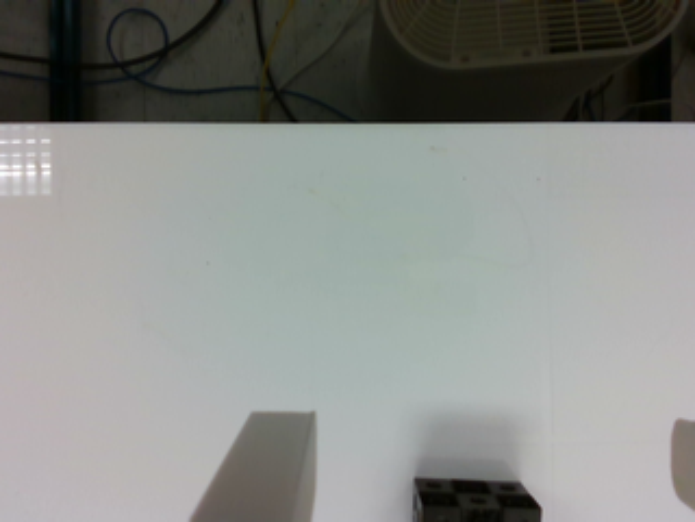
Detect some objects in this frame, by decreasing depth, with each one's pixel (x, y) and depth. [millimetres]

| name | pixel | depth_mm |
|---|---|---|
| black cable | [174, 44] | 1114 |
| black cube | [433, 499] | 328 |

